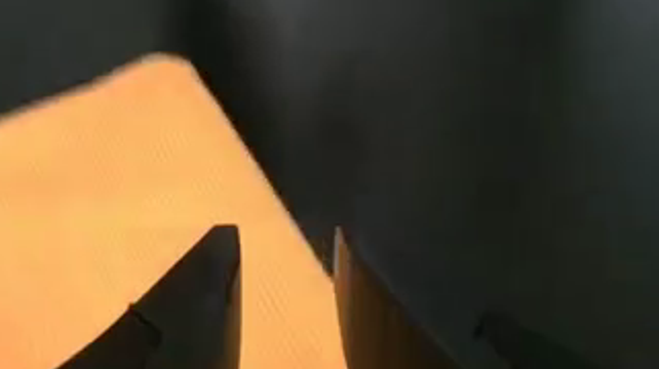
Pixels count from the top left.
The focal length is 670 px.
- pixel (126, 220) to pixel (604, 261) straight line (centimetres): 15.5
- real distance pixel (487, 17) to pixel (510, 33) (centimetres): 1.3
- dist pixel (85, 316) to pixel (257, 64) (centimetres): 12.5
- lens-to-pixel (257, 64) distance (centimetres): 27.2
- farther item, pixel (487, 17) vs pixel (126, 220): pixel (487, 17)
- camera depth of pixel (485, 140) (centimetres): 25.2
